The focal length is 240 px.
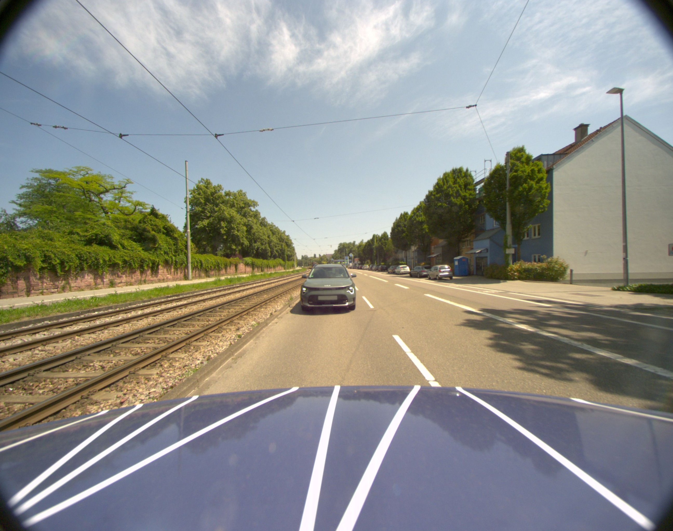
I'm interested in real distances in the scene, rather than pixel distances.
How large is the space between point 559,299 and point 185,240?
93.6 ft

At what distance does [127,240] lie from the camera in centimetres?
1800

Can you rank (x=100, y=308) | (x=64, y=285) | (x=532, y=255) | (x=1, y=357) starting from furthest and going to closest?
(x=532, y=255), (x=64, y=285), (x=100, y=308), (x=1, y=357)

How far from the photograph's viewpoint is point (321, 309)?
710cm

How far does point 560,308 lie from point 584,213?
1764 centimetres

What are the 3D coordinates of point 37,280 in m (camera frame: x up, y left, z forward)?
(-0.57, 14.30, 11.25)

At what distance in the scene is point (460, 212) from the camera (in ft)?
90.0

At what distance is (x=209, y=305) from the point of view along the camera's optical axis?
417 inches

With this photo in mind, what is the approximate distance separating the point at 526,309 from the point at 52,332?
46.9 feet

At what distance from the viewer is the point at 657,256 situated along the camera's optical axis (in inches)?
768

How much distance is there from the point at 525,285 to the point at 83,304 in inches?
970

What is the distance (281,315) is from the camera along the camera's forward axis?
7.70 metres

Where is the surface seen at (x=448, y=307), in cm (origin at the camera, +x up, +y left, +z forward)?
(-142, -400, 851)

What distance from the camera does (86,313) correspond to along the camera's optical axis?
8.03m

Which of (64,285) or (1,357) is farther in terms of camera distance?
(64,285)

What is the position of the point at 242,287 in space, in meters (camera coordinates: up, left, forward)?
(-1.52, 7.55, 18.72)

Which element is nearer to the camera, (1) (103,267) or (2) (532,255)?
(1) (103,267)

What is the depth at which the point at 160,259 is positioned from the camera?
19.1m

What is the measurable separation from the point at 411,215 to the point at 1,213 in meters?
88.2

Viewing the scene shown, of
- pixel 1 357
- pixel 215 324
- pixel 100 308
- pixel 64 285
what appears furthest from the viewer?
pixel 64 285

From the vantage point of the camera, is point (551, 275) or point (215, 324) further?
point (551, 275)

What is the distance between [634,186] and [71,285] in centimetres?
4012

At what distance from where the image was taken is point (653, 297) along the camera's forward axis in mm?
10320
